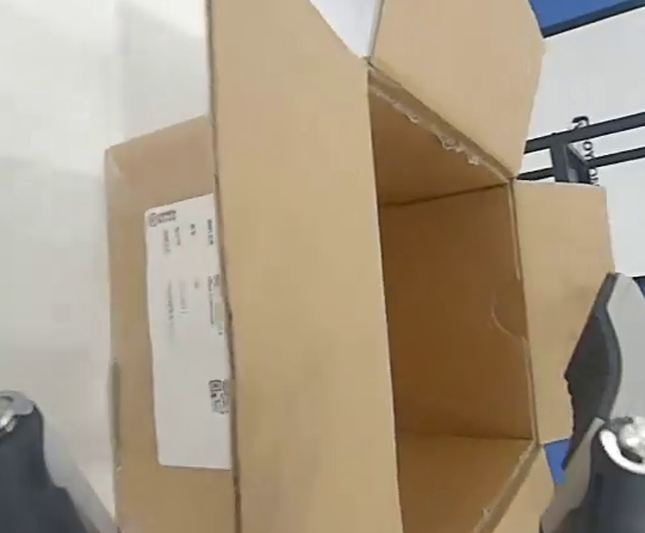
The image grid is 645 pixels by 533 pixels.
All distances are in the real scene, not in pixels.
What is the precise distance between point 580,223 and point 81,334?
1.472 ft

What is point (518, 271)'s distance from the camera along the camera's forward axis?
48.8 centimetres

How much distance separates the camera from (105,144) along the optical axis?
1.029 feet

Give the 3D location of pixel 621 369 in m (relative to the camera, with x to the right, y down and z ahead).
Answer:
(0.053, 0.018, 0.101)

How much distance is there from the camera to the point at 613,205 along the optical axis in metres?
2.894

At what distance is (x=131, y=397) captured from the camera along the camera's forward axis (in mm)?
279

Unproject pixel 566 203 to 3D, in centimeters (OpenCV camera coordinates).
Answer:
(22.8, -5.9, 52.7)

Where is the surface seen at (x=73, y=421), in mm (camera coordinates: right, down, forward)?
(-119, 74, 271)

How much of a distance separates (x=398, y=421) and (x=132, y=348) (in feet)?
1.046

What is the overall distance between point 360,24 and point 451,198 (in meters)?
1.894

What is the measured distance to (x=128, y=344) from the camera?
0.939 ft

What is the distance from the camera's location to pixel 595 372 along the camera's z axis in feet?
0.349

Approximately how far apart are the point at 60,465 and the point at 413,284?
46.9 cm

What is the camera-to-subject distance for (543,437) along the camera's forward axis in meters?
0.480

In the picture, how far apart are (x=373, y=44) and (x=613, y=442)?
0.186 metres

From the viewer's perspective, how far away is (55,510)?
0.233 ft

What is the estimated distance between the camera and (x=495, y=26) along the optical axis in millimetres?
350

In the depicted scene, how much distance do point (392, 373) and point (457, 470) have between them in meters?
0.143
